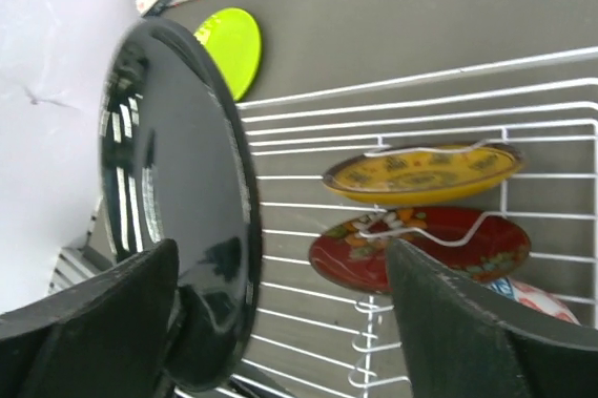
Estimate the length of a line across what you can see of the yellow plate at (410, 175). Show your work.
Physical span ≈ 14.2 cm
Edges: (324, 182), (523, 166)
Span in pixels = sqrt((523 - 324)^2 + (182 - 166)^2) = 200 px
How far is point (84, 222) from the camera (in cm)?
80.8
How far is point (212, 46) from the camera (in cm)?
59.2
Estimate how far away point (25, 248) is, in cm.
73.7
